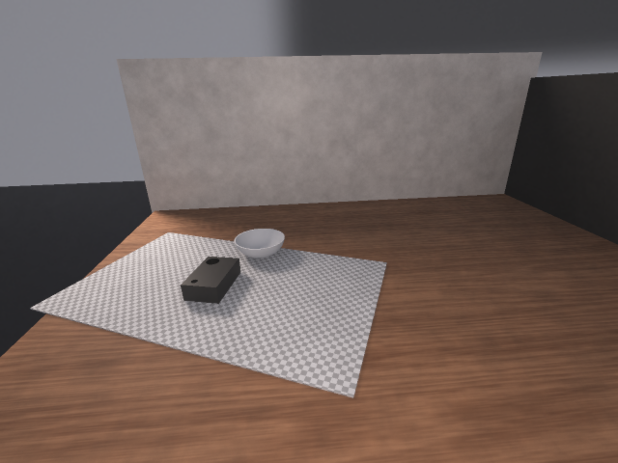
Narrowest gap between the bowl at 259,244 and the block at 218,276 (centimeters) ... 4
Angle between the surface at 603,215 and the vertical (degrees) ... 0
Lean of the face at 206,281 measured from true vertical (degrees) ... 90
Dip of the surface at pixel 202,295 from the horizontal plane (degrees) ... 90
